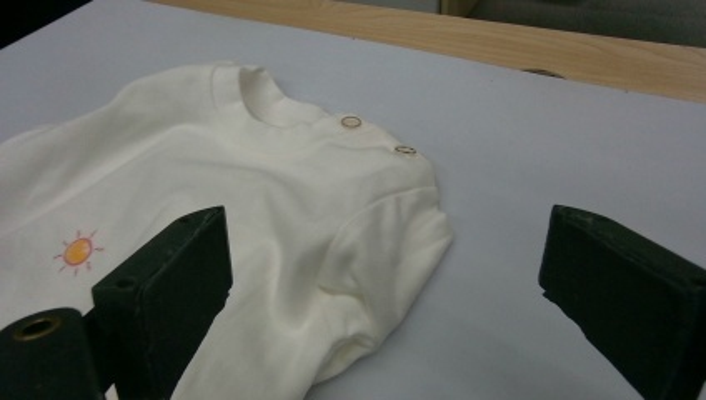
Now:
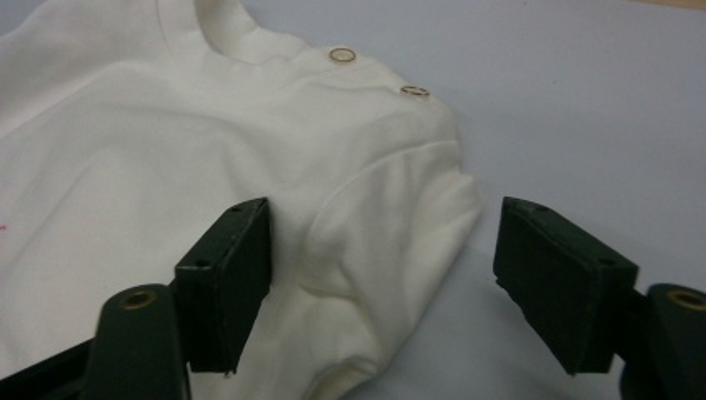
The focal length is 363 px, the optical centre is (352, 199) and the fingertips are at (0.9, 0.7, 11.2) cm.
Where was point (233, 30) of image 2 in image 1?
[266, 99]
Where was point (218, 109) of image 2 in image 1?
[259, 162]
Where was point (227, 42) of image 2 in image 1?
[262, 110]
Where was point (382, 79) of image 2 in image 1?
[381, 140]
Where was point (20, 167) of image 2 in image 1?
[112, 205]
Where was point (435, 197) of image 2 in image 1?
[418, 227]
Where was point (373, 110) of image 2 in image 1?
[374, 164]
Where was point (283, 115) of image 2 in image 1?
[307, 167]
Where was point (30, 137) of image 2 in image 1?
[117, 182]
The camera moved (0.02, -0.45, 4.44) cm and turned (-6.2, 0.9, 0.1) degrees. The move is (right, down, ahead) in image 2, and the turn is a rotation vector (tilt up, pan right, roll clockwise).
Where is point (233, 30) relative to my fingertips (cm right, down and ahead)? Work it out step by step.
Same point in image 1: (266, 99)
Lens distortion: small
Corrected for the turn = (266, 99) rotated by (6.2, -0.9, -0.1) degrees = (256, 55)
Parallax in y = 55 - 30 = 25 px
Pixels from centre = 55 - 199 = -144 px
Depth = (focal length * move down - pixels from centre * move ahead) / parallax = (363 * (-0.45) - (-144) * 4.44) / 25 = (-163.35 - (-639.36)) / 25 = 476.01 / 25 = 19.0 cm
Right of the camera = (x - centre x) * depth / focal length = (233 - 352) * 19.0 / 363 = -6.2 cm
Down from the camera = (y - centre y) * depth / focal length = (30 - 199) * 19.0 / 363 = -8.8 cm
Offset = (right, down, depth) - fingertips = (-6.2, -8.8, 19.0) - (0.9, 0.7, 11.2) = (-7.1, -9.5, 7.8) cm
Would the fingertips close on that exact spot? no
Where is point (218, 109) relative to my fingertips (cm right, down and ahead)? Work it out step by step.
Same point in image 1: (259, 162)
Lens distortion: small
Corrected for the turn = (259, 162) rotated by (6.2, -0.9, -0.1) degrees = (251, 122)
Parallax in x = 251 - 218 = 33 px
Pixels from centre = 251 - 352 = -101 px
Depth = (focal length * move right - pixels from centre * move ahead) / parallax = (363 * 0.02 - (-101) * 4.44) / 33 = (7.26 - (-448.44)) / 33 = 455.7 / 33 = 13.8 cm
Right of the camera = (x - centre x) * depth / focal length = (218 - 352) * 13.8 / 363 = -5.1 cm
Down from the camera = (y - centre y) * depth / focal length = (109 - 199) * 13.8 / 363 = -3.4 cm
Offset = (right, down, depth) - fingertips = (-5.1, -3.4, 13.8) - (0.9, 0.7, 11.2) = (-6.0, -4.1, 2.6) cm
Would the fingertips close on that exact spot? no
